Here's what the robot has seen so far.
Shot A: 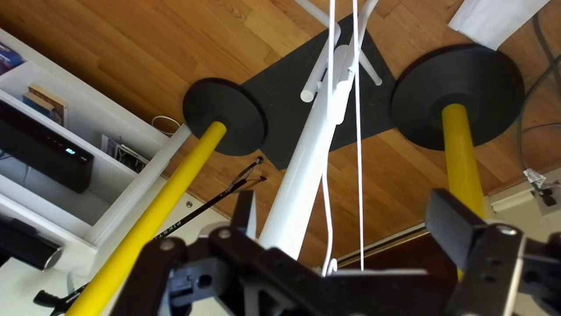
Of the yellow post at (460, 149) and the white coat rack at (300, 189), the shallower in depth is the white coat rack.
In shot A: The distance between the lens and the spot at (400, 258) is 53.3 inches.
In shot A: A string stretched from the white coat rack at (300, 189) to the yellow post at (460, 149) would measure 25.3 inches.
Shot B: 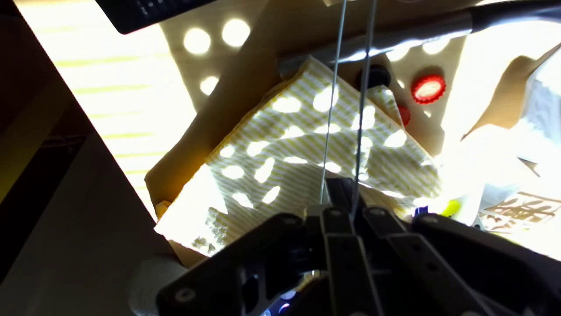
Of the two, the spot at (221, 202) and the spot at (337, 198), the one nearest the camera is the spot at (337, 198).
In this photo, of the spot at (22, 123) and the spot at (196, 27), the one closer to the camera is the spot at (196, 27).
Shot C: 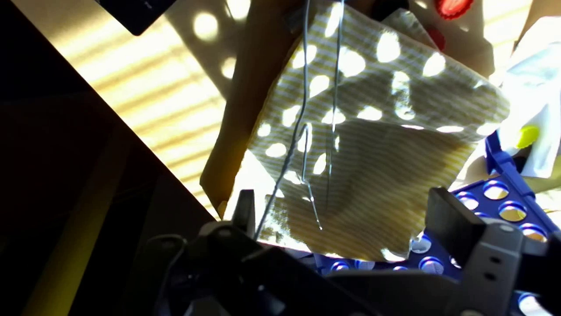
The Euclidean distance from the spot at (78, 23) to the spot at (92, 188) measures 22.1 inches.
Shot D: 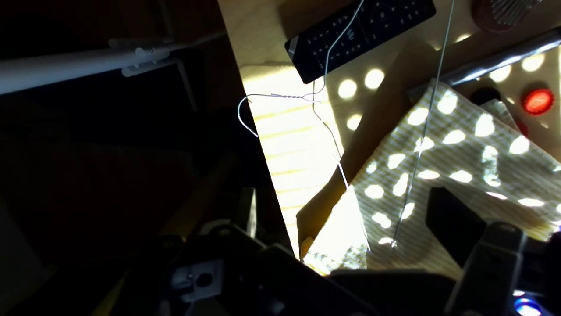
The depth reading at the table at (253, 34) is 15.9 inches.
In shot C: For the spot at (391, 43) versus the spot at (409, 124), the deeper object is the spot at (409, 124).
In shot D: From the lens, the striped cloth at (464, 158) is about 15.1 inches away.
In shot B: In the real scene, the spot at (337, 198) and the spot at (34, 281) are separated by 42.1 inches, point to point.
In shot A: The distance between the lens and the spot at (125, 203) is 43.8 inches.
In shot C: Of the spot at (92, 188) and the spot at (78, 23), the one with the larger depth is the spot at (92, 188).
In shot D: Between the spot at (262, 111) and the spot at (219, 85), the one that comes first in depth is the spot at (262, 111).
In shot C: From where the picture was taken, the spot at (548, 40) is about 11.8 inches away.
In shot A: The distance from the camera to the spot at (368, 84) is 40.3 inches.
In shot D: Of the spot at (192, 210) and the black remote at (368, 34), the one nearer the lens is the black remote at (368, 34).
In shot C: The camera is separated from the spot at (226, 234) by 4.5 inches.
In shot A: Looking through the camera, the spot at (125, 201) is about 43.9 inches away.
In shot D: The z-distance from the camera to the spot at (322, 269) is 19.3 inches.
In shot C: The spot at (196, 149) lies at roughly 15.5 inches from the camera.
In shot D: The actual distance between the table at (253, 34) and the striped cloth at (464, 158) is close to 11.7 inches.
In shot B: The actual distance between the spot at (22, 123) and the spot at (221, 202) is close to 22.5 inches.
